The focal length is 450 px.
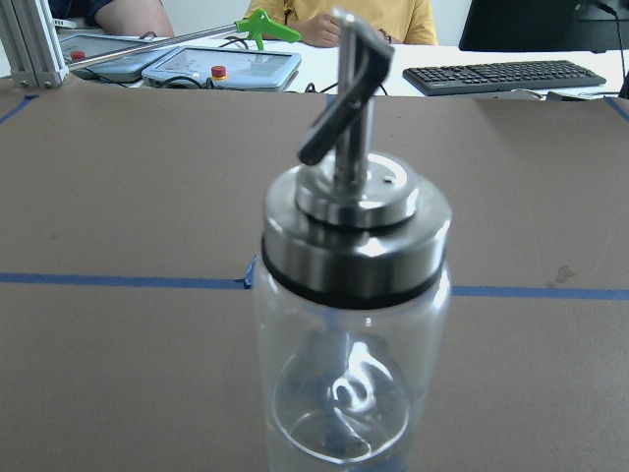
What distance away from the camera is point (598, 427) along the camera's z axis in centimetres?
25.1

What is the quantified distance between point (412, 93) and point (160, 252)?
29.11 inches

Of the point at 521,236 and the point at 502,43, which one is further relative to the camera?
the point at 502,43

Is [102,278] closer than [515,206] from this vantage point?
Yes

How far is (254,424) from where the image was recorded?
0.246m

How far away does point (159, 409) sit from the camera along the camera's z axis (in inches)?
9.89

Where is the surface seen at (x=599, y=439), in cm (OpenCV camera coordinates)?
(15.4, 11.1, 24.5)

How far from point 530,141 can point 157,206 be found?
434 millimetres

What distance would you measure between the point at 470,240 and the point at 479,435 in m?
0.179

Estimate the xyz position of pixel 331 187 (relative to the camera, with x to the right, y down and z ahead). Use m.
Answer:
(0.004, -0.012, 0.113)

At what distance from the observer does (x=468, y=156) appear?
20.10 inches

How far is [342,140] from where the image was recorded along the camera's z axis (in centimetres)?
11.1

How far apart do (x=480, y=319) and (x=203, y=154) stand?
0.330 meters

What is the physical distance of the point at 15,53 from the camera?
0.595 m

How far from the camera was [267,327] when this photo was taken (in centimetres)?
13.2

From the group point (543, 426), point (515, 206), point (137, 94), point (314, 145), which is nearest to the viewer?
point (314, 145)

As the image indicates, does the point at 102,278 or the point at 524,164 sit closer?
the point at 102,278

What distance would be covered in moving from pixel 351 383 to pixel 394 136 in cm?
45.7

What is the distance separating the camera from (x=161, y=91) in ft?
2.106

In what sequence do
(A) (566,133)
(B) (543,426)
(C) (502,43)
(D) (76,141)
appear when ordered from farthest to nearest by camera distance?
(C) (502,43), (A) (566,133), (D) (76,141), (B) (543,426)

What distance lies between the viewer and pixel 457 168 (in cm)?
48.8

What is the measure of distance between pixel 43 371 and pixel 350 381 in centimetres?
22.3

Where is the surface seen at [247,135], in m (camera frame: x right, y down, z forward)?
(-0.081, -0.117, 0.537)
